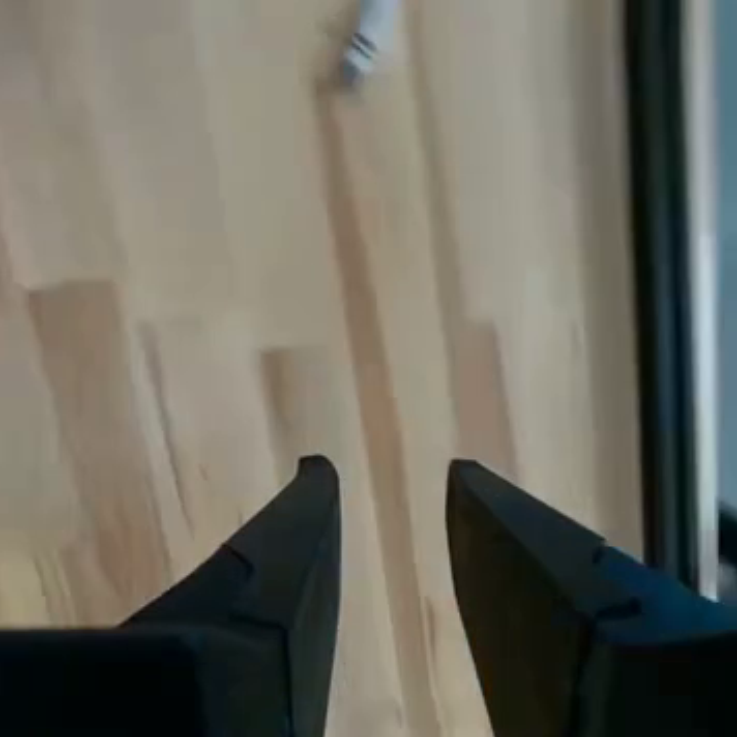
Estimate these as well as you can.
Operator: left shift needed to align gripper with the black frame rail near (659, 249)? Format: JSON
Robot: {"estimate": false}
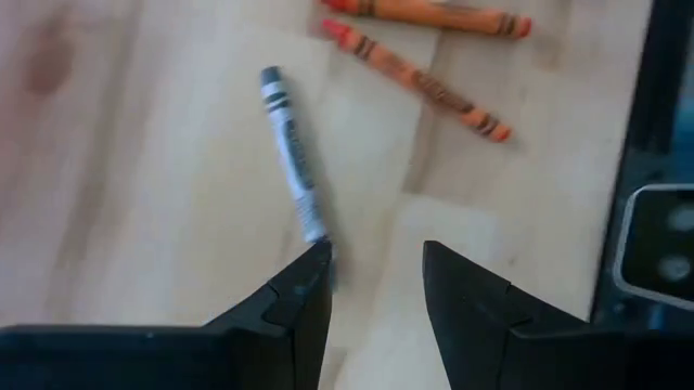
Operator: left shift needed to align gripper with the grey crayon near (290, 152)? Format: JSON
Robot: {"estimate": true}
